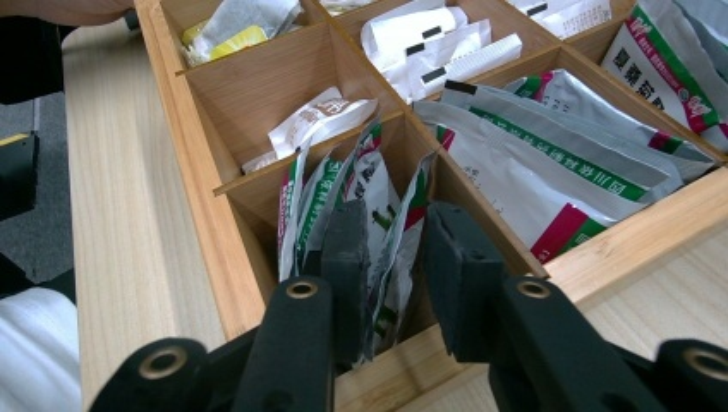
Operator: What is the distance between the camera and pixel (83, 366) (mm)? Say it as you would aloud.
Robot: One hundred sixty-eight millimetres.
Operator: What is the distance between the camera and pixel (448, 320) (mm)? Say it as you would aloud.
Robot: Seventy-five millimetres.
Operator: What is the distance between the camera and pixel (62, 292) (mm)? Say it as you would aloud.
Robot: Two hundred fifty-five millimetres.
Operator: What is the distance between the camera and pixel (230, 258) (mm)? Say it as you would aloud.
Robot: One hundred seven millimetres.
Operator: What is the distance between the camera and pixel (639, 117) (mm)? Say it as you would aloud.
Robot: One hundred twenty-six millimetres.
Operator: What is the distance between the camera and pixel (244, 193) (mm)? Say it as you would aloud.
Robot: One hundred twenty-five millimetres.
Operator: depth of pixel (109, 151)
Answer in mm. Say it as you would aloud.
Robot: Two hundred forty-one millimetres.
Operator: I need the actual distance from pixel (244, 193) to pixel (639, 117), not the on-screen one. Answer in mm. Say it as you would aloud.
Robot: One hundred thirty-six millimetres.
